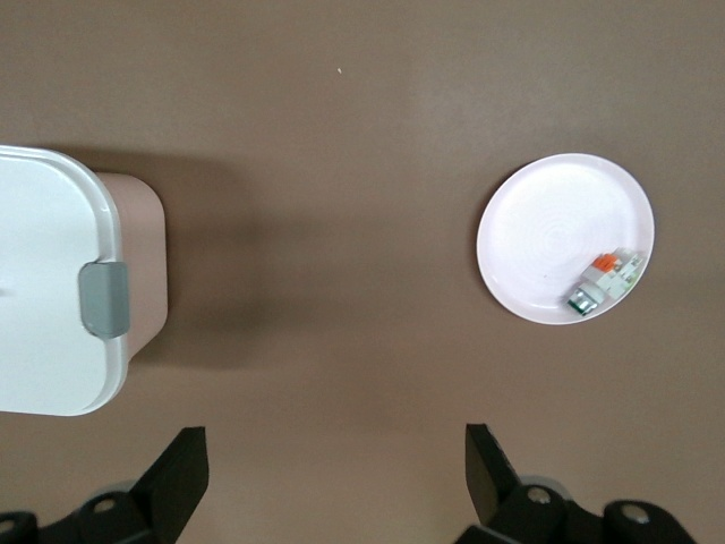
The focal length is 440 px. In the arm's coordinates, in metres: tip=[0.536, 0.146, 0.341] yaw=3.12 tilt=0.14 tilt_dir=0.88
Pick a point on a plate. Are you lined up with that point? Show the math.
Plate: at (570, 209)
Spot straight below the gripper: (379, 257)
Error right in the picture ≈ 0.208 m
Error up in the picture ≈ 0.055 m
Picture right, in the arm's axes = (cos(yaw), sin(yaw)) = (cos(3.12), sin(3.12)) = (-1.000, 0.022)
Picture up, in the arm's axes = (-sin(yaw), cos(yaw)) = (-0.022, -1.000)
Move = error right × picture right + error up × picture up = 0.208 × (-1.000, 0.022) + 0.055 × (-0.022, -1.000) = (-0.209, -0.050) m
Goal = tip + move = (0.536, 0.146) + (-0.209, -0.050) = (0.327, 0.096) m
Distance to move = √((-0.209)² + (-0.050)²) = 0.215 m
Lined up (within 0.02 m)? 0.215 ≥ 0.02, so no
